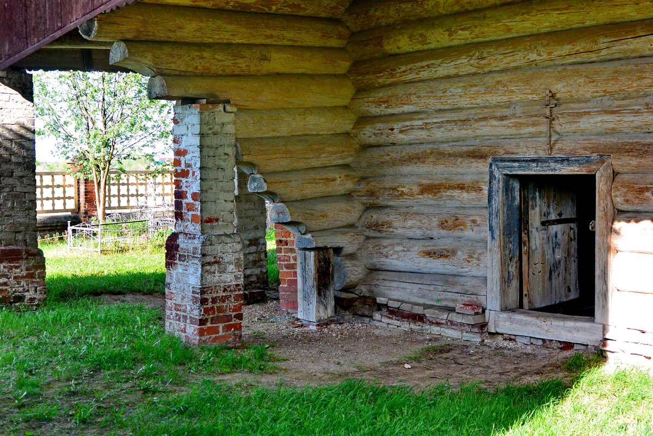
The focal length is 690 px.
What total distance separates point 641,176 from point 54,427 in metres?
5.08

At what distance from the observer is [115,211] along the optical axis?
19.5 metres

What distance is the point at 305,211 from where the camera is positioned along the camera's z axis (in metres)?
7.69

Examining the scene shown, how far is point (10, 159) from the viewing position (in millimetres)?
8391

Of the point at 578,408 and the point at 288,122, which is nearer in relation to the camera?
the point at 578,408

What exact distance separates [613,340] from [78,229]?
11.8m

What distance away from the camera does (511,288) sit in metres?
7.17

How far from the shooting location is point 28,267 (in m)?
8.51

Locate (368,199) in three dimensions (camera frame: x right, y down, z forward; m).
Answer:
(0.49, -0.21, 8.11)

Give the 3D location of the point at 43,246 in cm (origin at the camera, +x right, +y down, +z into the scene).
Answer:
(-629, 64, 1531)

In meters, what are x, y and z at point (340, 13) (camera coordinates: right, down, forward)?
(0.15, -2.19, 7.38)

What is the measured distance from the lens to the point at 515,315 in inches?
275

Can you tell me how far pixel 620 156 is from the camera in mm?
6098

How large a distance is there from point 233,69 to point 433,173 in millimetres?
2433

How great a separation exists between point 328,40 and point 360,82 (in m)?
0.66

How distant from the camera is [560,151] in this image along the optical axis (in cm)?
645

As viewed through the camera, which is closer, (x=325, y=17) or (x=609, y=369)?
(x=609, y=369)

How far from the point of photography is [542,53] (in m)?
6.37

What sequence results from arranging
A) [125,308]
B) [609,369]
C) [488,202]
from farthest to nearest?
1. [125,308]
2. [488,202]
3. [609,369]

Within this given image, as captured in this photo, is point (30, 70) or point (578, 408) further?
point (30, 70)

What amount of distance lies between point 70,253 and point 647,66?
1173 cm

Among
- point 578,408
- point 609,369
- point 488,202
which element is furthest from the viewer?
point 488,202

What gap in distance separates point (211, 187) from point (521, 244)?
3.25m
